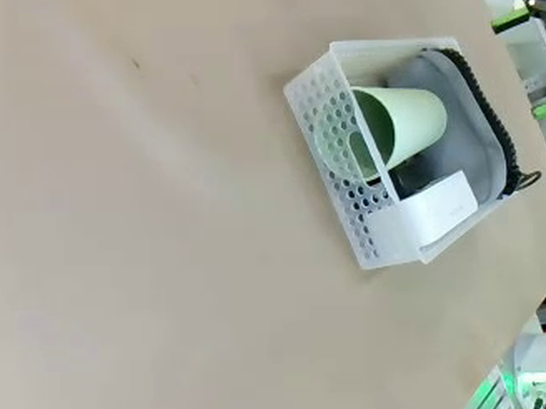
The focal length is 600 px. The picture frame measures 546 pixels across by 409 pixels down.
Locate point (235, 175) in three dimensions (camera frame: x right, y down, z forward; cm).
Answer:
(-3.1, -2.4, 49.9)

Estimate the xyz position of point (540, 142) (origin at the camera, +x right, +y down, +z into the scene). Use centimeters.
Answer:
(50.4, -12.9, 107.3)

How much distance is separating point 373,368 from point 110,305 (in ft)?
0.878

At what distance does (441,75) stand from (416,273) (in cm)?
22.5

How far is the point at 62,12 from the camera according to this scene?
427mm

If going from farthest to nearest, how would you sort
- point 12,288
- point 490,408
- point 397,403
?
point 490,408 → point 397,403 → point 12,288

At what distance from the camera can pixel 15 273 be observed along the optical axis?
13.56 inches

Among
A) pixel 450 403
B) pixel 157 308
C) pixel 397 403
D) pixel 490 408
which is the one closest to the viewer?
pixel 157 308

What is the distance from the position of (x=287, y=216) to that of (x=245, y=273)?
0.248 ft

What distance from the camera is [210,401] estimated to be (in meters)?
0.409

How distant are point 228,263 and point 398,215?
0.159 meters

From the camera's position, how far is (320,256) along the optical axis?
1.762 feet

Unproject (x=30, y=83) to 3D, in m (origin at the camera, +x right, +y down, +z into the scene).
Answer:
(-0.167, -0.086, 0.392)

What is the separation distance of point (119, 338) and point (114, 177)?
11.2cm

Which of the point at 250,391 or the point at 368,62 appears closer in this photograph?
the point at 250,391

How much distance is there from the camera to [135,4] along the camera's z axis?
47.8 centimetres

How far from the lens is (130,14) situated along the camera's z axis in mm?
473

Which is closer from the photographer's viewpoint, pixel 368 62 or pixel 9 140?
pixel 9 140

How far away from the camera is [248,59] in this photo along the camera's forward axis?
0.556 meters

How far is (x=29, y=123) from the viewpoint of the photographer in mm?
382

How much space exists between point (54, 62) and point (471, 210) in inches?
17.04

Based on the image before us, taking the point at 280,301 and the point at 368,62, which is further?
the point at 368,62

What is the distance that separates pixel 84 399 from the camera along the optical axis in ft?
1.138
